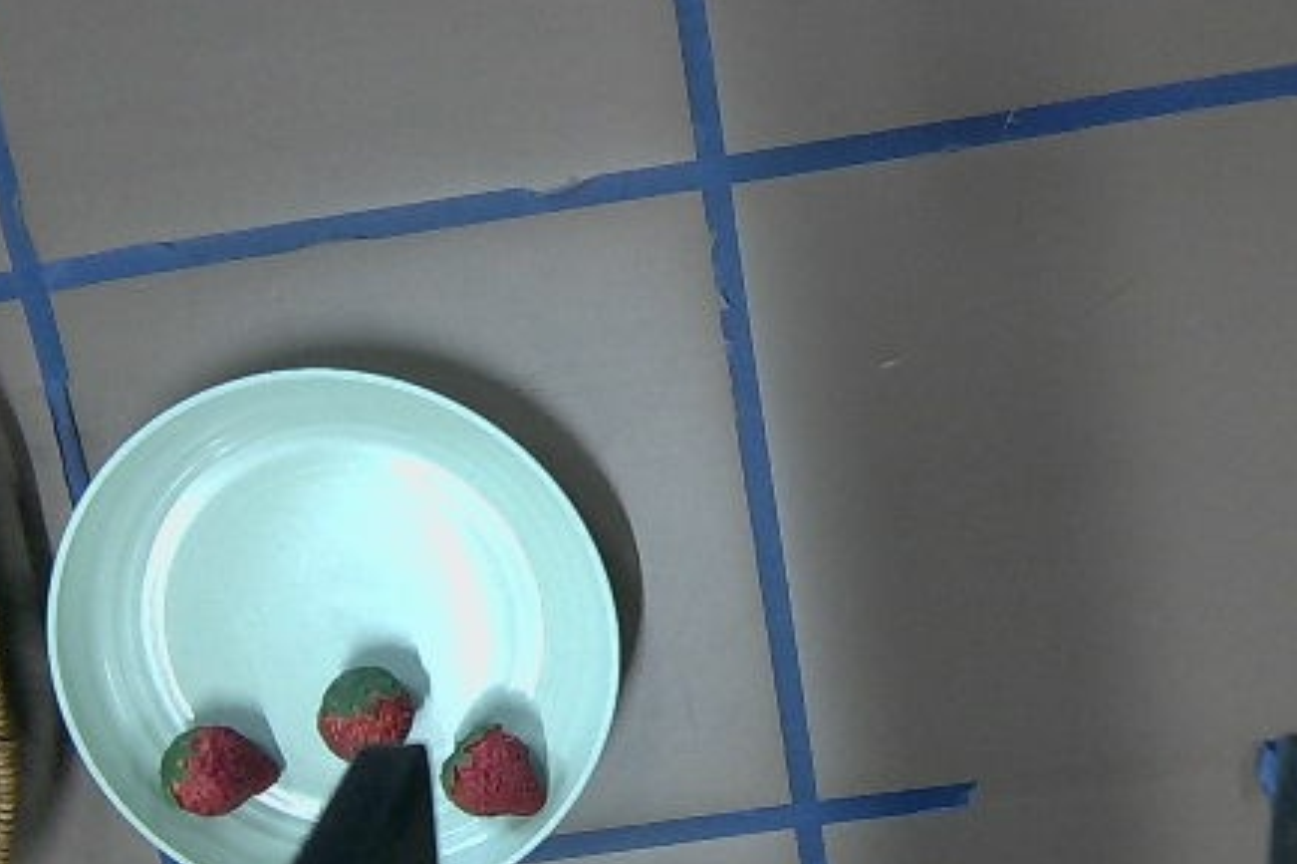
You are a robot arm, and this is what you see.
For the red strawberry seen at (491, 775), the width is 3.5 centimetres.
